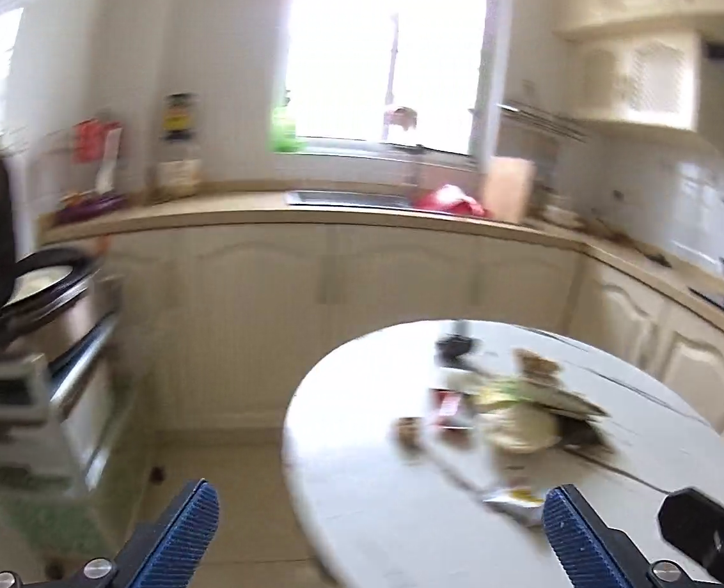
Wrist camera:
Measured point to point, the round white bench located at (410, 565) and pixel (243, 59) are 1.68 m apart.
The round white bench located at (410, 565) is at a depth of 0.23 m.
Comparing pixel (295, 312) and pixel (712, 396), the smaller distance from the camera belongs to pixel (712, 396).
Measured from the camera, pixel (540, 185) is 1.79 m away.
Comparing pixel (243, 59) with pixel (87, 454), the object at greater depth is pixel (243, 59).
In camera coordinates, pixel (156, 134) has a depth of 1.30 m.
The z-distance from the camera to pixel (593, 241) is 1.39 m.
